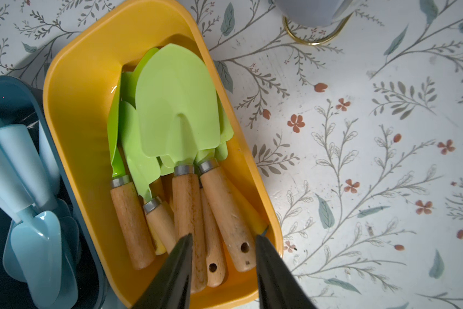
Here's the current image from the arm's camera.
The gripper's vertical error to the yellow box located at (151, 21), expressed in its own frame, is 10.5cm up.
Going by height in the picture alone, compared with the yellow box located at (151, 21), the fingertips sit lower.
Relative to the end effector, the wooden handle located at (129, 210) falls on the left.
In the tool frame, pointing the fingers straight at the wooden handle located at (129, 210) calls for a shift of 9.5cm left and 4.7cm down.
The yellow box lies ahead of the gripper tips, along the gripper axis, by 13.1cm.
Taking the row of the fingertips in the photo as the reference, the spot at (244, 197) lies above it.
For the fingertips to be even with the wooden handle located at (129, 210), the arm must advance 6.8cm.
